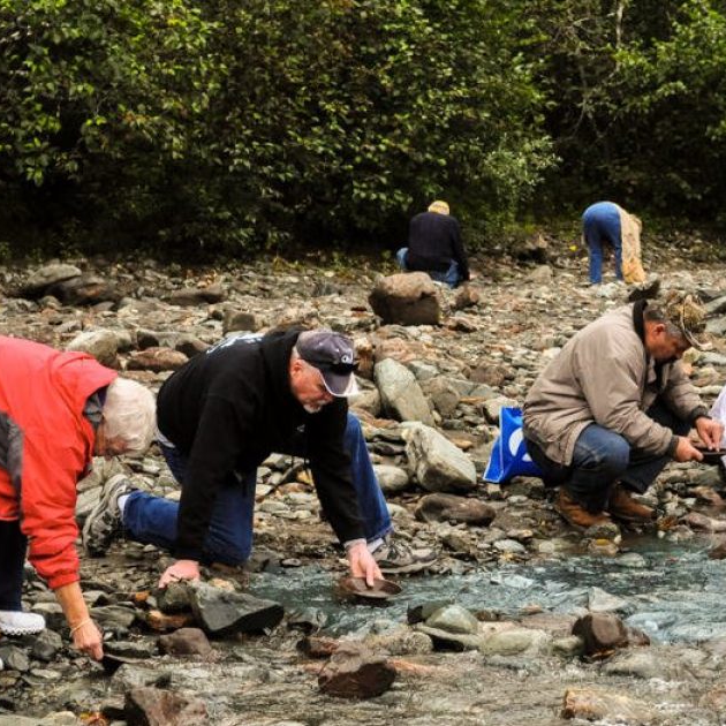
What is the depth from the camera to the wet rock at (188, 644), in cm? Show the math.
Opposite edges: (157, 642), (210, 643)
Physical span across the line of sight ≈ 21.5 cm
Apparent span = √((210 − 157)² + (643 − 642)²) = 53 px
Focal length ≈ 1460 px
Distance from the camera = focal length × physical span ÷ apparent span = 1460 × 21.5 ÷ 53 = 592.3 cm
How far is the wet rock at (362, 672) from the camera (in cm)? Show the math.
Opposite edges: (318, 675), (398, 675)
Physical span across the line of sight ≈ 29.6 cm
Apparent span = 398 − 318 = 80 px
Distance from the camera = focal length × physical span ÷ apparent span = 1460 × 29.6 ÷ 80 = 540.2 cm
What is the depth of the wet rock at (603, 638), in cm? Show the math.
Opposite edges: (571, 633), (628, 633)
Physical span across the line of sight ≈ 23.9 cm
Apparent span = 628 − 571 = 57 px
Distance from the camera = focal length × physical span ÷ apparent span = 1460 × 23.9 ÷ 57 = 612.2 cm
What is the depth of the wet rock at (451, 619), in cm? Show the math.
Opposite edges: (426, 618), (478, 631)
Physical span across the line of sight ≈ 23.4 cm
Apparent span = √((478 − 426)² + (631 − 618)²) = 54 px
Distance from the camera = focal length × physical span ÷ apparent span = 1460 × 23.4 ÷ 54 = 632.7 cm
